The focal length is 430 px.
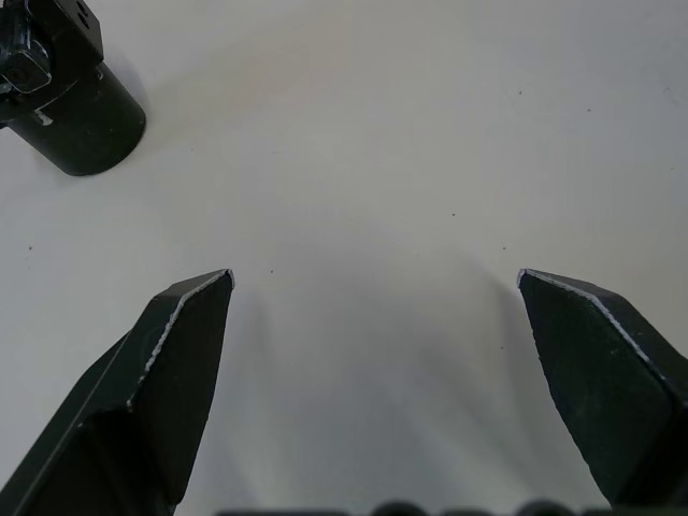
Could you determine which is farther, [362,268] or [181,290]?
[362,268]

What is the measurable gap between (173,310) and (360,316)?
0.069 m

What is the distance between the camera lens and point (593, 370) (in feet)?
0.241

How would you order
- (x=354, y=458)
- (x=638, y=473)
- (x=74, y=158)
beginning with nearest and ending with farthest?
(x=638, y=473) < (x=354, y=458) < (x=74, y=158)

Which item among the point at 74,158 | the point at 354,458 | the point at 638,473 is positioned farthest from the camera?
the point at 74,158

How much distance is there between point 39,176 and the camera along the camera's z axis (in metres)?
0.212

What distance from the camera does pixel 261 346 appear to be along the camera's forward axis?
13.1 cm

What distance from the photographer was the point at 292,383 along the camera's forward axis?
124 mm

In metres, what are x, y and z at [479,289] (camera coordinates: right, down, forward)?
(0.041, 0.011, 0.127)

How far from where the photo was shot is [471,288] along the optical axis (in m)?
0.128

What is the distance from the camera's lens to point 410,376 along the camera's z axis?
12.0cm

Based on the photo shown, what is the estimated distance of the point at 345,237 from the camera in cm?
14.6

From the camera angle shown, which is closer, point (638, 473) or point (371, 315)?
point (638, 473)

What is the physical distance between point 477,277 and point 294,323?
5.8 centimetres

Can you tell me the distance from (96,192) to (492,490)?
0.643ft

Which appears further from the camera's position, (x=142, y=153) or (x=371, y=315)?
(x=142, y=153)

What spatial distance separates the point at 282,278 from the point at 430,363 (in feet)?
0.181

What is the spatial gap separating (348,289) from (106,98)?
14.2 centimetres

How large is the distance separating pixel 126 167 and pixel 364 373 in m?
0.151

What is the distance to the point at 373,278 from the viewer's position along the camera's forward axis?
0.136 metres

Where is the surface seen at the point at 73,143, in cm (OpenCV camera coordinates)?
(-11.9, -4.8, 18.6)

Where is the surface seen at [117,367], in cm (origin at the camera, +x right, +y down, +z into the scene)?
(-3.3, 1.7, 6.2)

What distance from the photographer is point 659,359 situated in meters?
0.063
